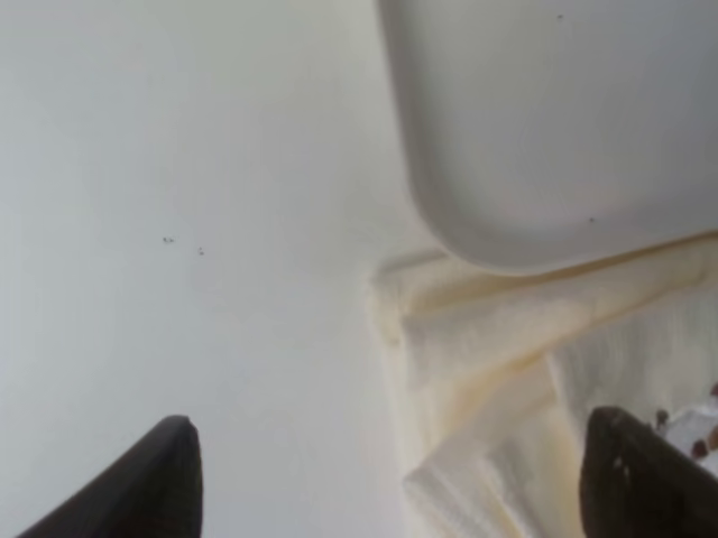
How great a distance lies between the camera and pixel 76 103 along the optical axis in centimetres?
17.3

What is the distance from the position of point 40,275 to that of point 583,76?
155 millimetres

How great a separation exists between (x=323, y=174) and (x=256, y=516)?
0.351 feet

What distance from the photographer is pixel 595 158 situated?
19.3 centimetres

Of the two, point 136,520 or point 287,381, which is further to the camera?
point 287,381

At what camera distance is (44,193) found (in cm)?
17.8

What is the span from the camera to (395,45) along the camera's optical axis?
0.583 feet

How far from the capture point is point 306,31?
0.573 ft

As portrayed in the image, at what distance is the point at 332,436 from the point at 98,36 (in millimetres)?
127

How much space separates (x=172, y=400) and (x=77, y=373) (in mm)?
27

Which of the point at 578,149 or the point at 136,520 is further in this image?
the point at 578,149

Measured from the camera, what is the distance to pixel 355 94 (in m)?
0.180

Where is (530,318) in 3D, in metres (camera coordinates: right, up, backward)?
(0.051, -0.016, -0.202)

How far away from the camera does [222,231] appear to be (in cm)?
18.6

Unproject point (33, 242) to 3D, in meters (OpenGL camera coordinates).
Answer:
(-0.085, 0.006, -0.181)

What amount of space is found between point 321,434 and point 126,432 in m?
0.056

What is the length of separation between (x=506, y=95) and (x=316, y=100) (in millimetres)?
51

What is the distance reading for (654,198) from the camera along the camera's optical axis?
19.8 cm

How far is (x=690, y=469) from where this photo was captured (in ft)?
0.277

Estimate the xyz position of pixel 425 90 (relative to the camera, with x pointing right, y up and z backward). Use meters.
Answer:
(0.018, 0.047, -0.182)

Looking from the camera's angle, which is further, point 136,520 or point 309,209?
point 309,209
